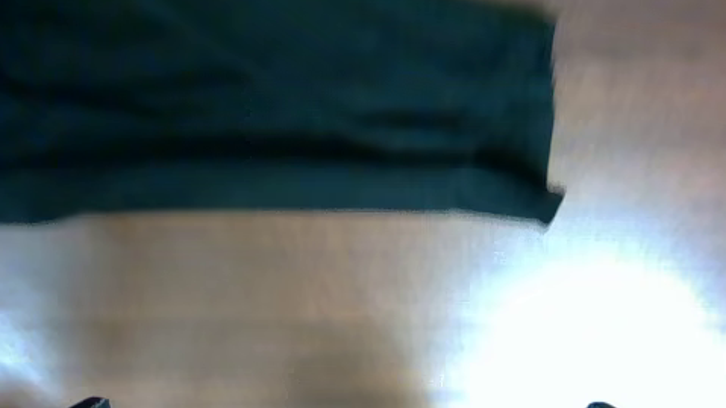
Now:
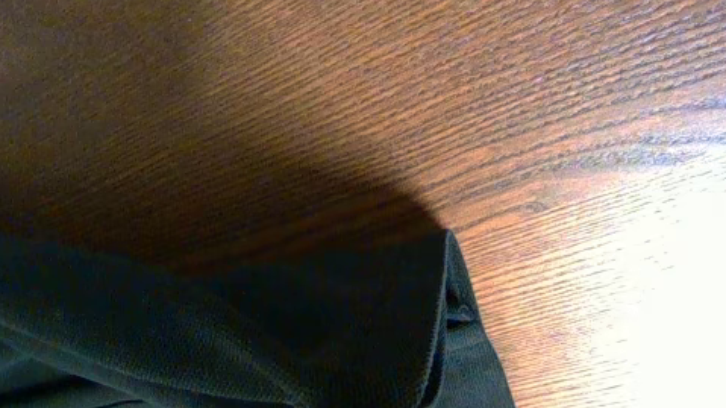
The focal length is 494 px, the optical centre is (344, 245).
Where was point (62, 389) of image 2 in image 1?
[217, 84]
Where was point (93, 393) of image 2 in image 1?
[242, 92]
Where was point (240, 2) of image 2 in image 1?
out of view
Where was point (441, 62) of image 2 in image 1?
out of view
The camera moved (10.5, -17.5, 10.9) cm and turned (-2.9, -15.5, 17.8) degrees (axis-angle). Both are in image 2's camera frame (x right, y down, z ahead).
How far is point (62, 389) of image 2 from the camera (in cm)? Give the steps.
Same point in image 1: (217, 84)
Lens distortion: small
With the camera's turn undone = (217, 84) rotated by (2.9, 15.5, -17.8) degrees = (305, 89)
Parallax in y = 89 − 389 = -300 px
Pixels from centre = 89 − 245 = -156 px
Depth = (focal length × move down − pixels from centre × move ahead) ÷ parallax = (494 × (-17.5) − (-156) × 10.9) ÷ (-300) = (-8645 − (-1700.4)) ÷ (-300) = -6944.6 ÷ (-300) = 23.1 cm
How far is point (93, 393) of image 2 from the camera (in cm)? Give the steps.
Same point in image 1: (242, 92)
Lens distortion: small
With the camera's turn undone = (242, 92) rotated by (2.9, 15.5, -17.8) degrees = (330, 87)
Parallax in y = 87 − 393 = -306 px
Pixels from centre = 87 − 245 = -158 px
Depth = (focal length × move down − pixels from centre × move ahead) ÷ parallax = (494 × (-17.5) − (-158) × 10.9) ÷ (-306) = (-8645 − (-1722.2)) ÷ (-306) = -6922.8 ÷ (-306) = 22.6 cm
